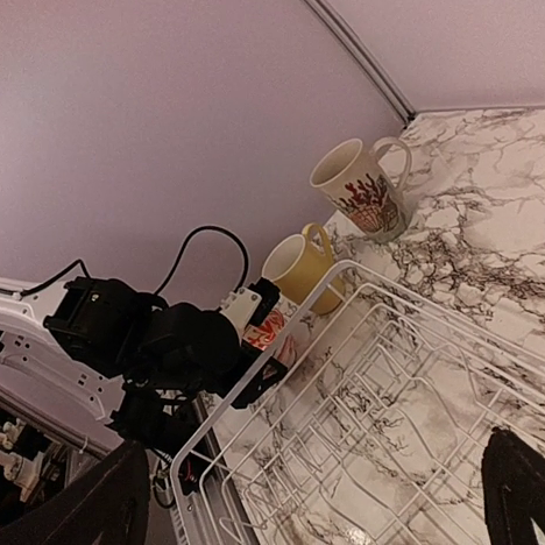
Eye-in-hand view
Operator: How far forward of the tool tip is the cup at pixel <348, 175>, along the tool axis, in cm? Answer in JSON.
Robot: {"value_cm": 44.0}
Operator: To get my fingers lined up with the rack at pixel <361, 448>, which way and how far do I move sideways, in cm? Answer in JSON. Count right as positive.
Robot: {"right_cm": 5.4}
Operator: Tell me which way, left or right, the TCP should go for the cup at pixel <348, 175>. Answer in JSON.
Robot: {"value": "right"}
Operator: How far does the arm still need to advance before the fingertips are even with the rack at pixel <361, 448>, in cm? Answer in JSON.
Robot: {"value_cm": 20.0}
